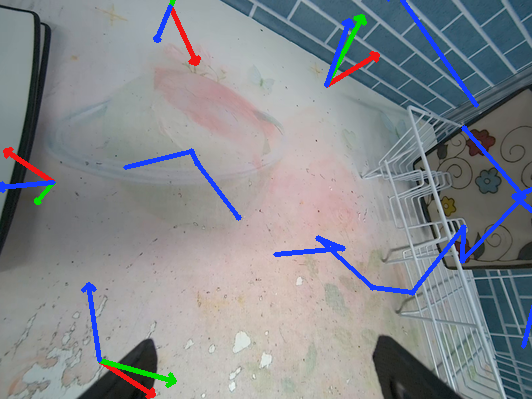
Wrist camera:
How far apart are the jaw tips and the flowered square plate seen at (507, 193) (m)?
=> 0.448
